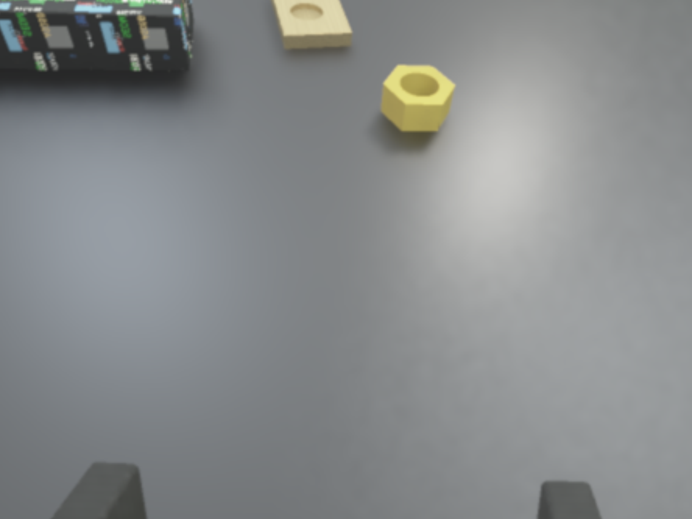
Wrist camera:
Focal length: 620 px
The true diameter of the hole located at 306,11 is 2.3 centimetres.
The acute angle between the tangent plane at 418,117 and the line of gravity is 0°.
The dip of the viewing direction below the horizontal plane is 51°.
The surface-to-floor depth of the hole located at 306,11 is 0.4 centimetres.
